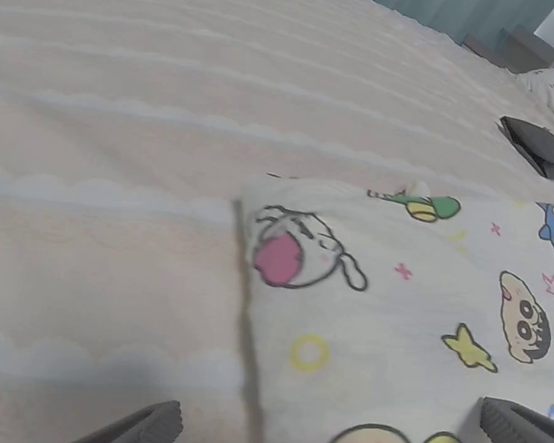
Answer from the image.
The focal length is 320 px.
**Question:** Depth of the point at [220, 340] from the viewer? Answer in a sentence.
**Answer:** In this image, the depth of the point at [220, 340] is roughly 121 millimeters.

**Question:** distance from camera to the point at [199, 77]? Answer in a sentence.
**Answer:** From the lens, the point at [199, 77] is about 246 millimeters away.

**Question:** Give the range difference of the point at [205, 55] relative to the point at [399, 213]. Answer in a sentence.
**Answer:** Depth-wise, the point at [205, 55] exceeds the point at [399, 213] by 145 millimeters.

**Question:** Compute the norm of the vector from the point at [199, 77] to the point at [399, 213]. Answer in a sentence.
**Answer:** The Euclidean distance from the point at [199, 77] to the point at [399, 213] measures 197 millimeters.

**Question:** How far are the point at [205, 55] and the point at [220, 340] from each other? Answer in a sentence.
**Answer:** In the real scene, the point at [205, 55] and the point at [220, 340] are separated by 249 millimeters, point to point.

**Question:** The point at [390, 410] — depth? Answer in a sentence.
**Answer:** The picture puts the point at [390, 410] at a depth of 75 millimeters.

